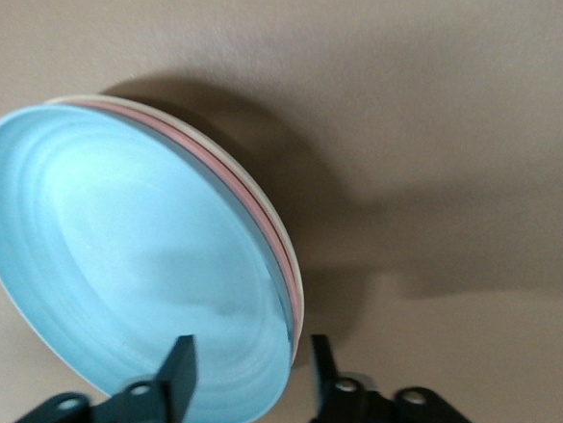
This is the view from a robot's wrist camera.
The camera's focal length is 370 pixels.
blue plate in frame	Yes.
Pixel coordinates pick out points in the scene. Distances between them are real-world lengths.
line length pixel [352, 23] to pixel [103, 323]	219 mm.
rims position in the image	[252, 369]
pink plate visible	Yes.
